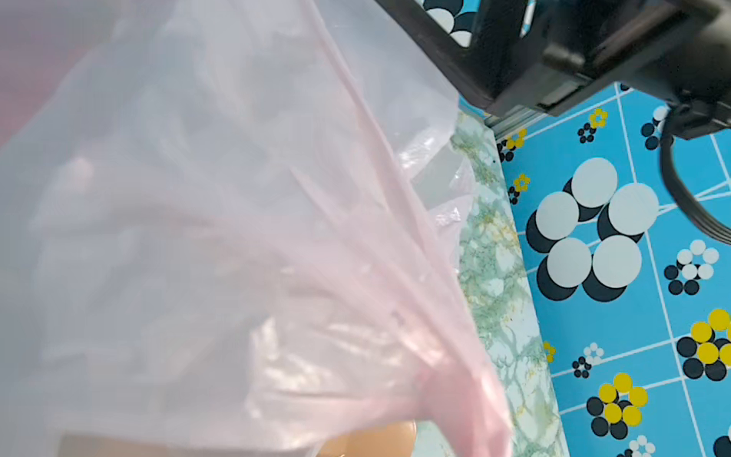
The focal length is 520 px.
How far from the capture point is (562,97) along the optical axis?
0.180 m

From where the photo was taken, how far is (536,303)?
818mm

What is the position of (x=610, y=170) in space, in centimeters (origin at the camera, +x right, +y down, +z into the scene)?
(39.3, -8.8, 77.1)

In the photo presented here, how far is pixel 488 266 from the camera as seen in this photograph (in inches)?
27.75

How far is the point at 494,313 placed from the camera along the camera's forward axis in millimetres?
675

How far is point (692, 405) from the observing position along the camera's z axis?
0.629 metres

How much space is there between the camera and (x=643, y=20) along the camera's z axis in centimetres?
13.6

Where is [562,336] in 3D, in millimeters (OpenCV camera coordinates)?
(323, 162, 779)

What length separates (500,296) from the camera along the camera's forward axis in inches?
27.48

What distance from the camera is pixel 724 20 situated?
141 mm

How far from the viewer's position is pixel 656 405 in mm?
661

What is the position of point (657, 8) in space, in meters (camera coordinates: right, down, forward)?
(0.078, -0.055, 0.129)
